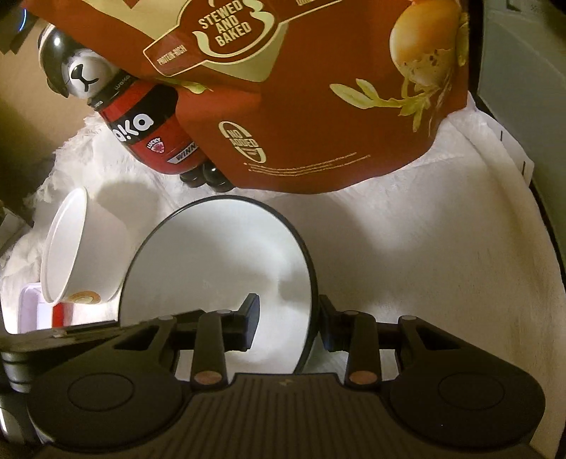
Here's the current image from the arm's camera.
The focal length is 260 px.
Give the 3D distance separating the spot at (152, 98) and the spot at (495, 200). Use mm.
Roughly 273 millimeters in a straight line.
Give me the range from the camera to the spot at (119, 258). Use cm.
Close to 25.3 centimeters.
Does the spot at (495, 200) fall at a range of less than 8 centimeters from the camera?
No
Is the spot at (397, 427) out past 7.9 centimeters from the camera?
No
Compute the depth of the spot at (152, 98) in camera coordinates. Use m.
Around 0.156 meters.
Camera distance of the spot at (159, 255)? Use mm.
It's 161 millimeters away.
